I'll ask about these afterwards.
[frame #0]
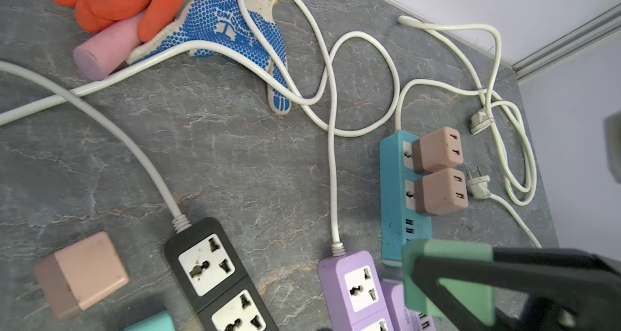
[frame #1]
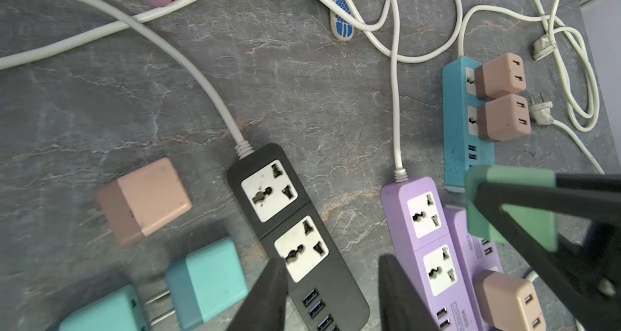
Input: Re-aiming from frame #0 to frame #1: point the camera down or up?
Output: down
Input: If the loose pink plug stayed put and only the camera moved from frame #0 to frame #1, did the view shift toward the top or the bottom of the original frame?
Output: the bottom
